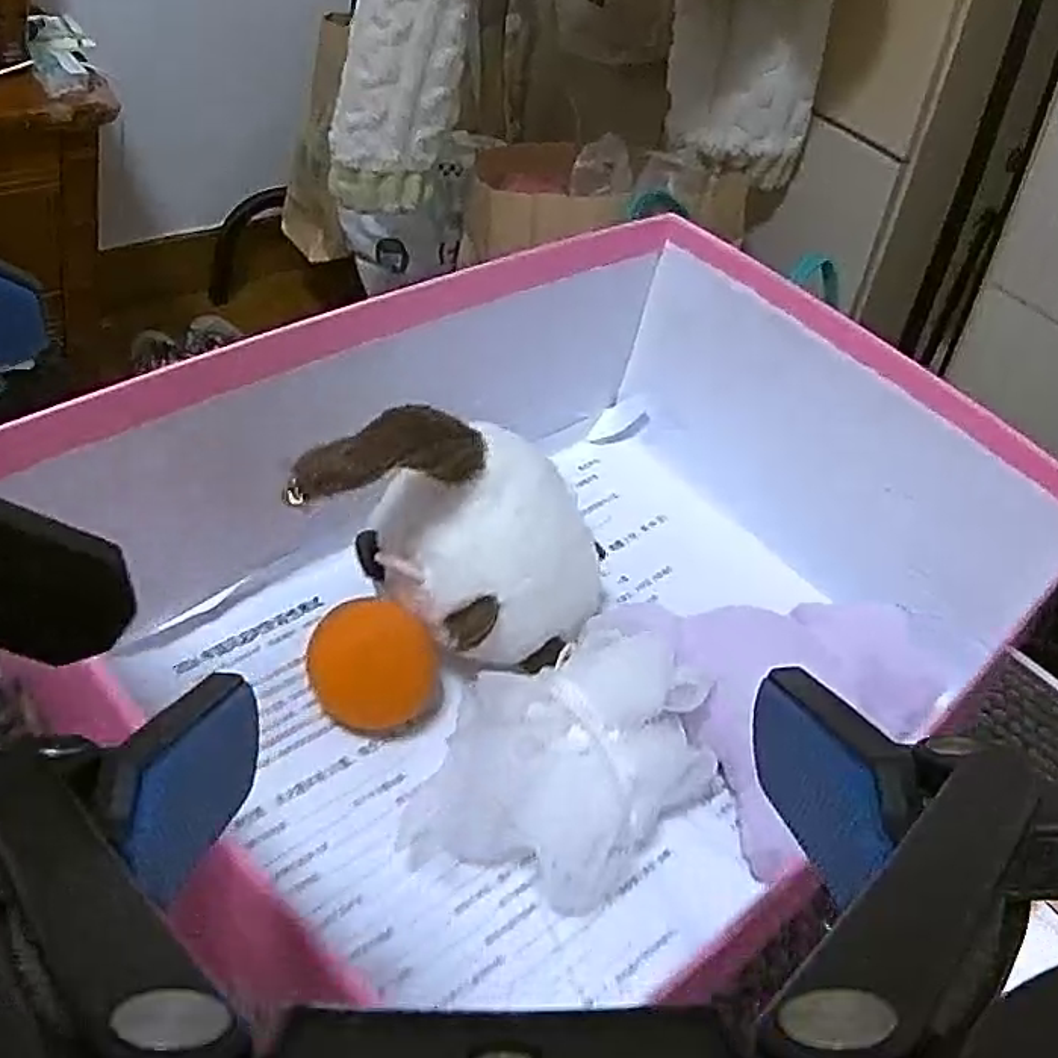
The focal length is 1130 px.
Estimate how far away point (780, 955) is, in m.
0.317
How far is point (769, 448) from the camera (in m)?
0.436
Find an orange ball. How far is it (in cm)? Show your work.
Pixel: (370, 651)
Opposite edges: (324, 618), (422, 715)
Size in pixels = √((422 − 324)² + (715 − 618)²) = 138 px
Physical size ≈ 4.3 cm
Distance from the camera = focal length × physical size ÷ size in pixels = 1130 × 4.3 ÷ 138 = 35.2 cm
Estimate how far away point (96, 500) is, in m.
0.302
